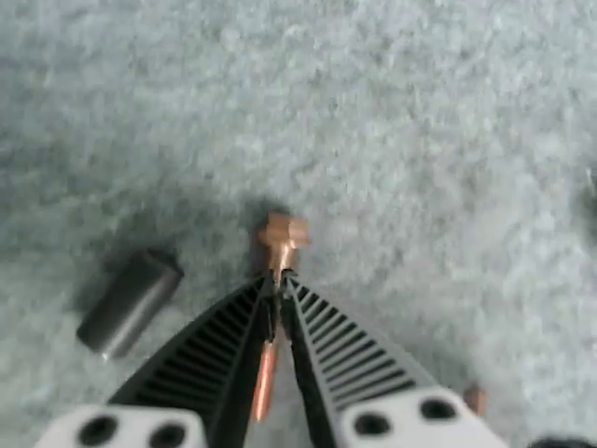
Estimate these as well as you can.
**Question:** dist the copper bolt seen at column 282, row 232 to the spot at pixel column 298, row 175, in mm?
**Answer:** Around 22 mm.

**Question:** Can you measure the spot at pixel column 390, row 389 to the spot at pixel column 354, row 164, in mm?
**Answer:** Around 87 mm.

**Question:** Between the spot at pixel column 390, row 389 and the spot at pixel column 298, row 175, which is further from where the shot was taken?
**Answer:** The spot at pixel column 298, row 175.

**Question:** How far is the spot at pixel column 454, row 124 located from the spot at pixel column 118, row 75, in mm?
**Answer:** Around 116 mm.

**Question:** Estimate the camera's range to the spot at pixel column 354, row 164. I need it in mm.
**Answer:** Around 149 mm.

